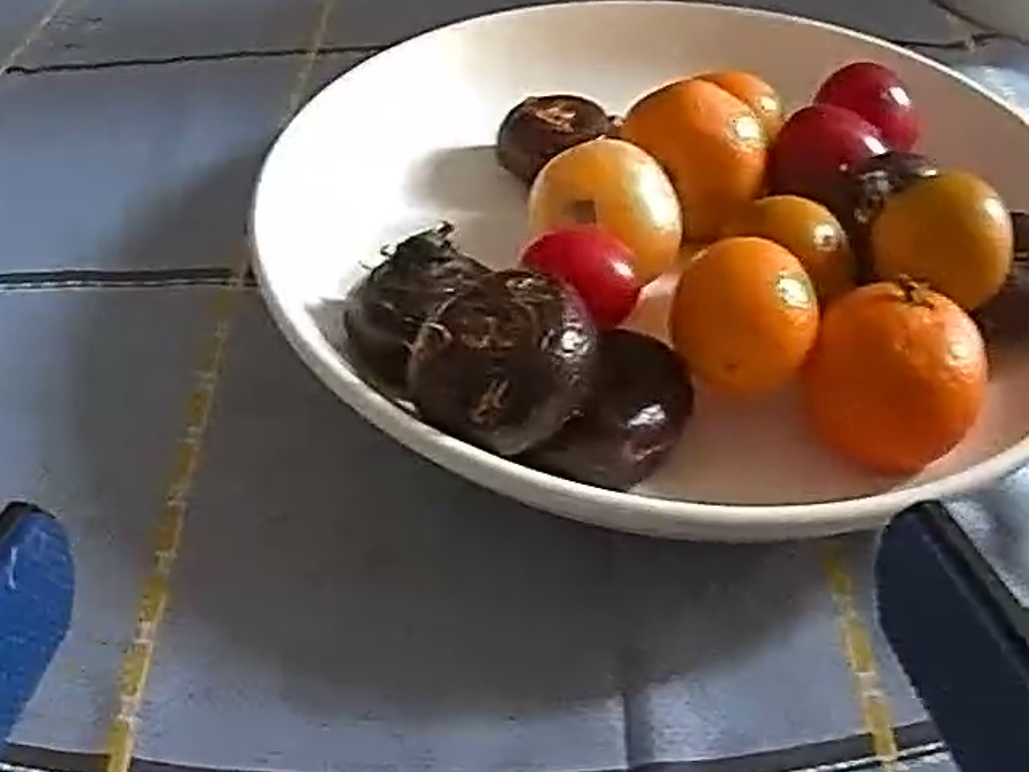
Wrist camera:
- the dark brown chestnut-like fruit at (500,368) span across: 4 cm.
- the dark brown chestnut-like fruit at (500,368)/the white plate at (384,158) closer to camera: The dark brown chestnut-like fruit.
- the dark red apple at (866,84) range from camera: 31 cm.
